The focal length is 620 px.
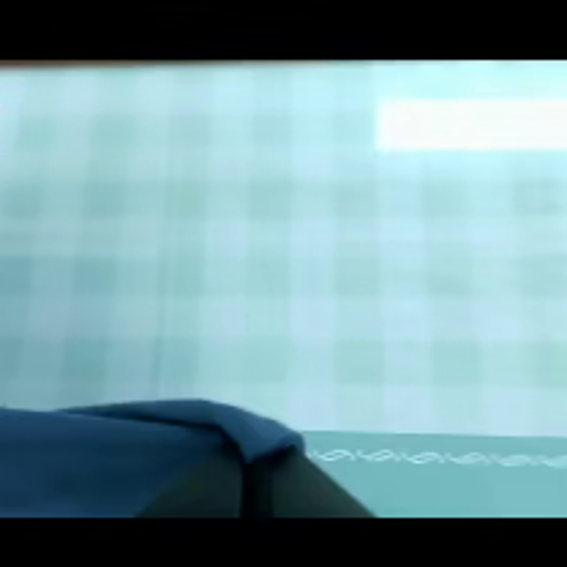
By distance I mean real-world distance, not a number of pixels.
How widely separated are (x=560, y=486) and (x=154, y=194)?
426mm

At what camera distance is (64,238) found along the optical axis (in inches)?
22.54

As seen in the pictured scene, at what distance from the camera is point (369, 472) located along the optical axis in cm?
49.1

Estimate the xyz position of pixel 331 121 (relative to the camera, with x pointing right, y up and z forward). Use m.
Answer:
(0.045, 0.153, 0.606)

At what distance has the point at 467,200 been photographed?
0.57 meters

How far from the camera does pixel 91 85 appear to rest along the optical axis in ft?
2.07

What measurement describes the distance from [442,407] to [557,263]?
0.16 meters

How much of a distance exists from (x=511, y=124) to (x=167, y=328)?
0.37 m

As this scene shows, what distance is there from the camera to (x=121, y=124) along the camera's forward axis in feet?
2.04

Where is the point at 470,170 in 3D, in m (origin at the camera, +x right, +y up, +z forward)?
(0.168, 0.102, 0.585)

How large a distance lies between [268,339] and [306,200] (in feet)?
0.46

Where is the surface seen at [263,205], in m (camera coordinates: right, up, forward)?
(-0.019, 0.072, 0.588)

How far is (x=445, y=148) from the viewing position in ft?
1.95

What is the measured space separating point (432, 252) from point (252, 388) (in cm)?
19.9

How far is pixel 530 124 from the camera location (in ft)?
1.97

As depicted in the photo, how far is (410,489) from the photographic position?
19.12 inches

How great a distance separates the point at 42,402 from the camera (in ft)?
1.70

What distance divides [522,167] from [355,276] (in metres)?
0.18
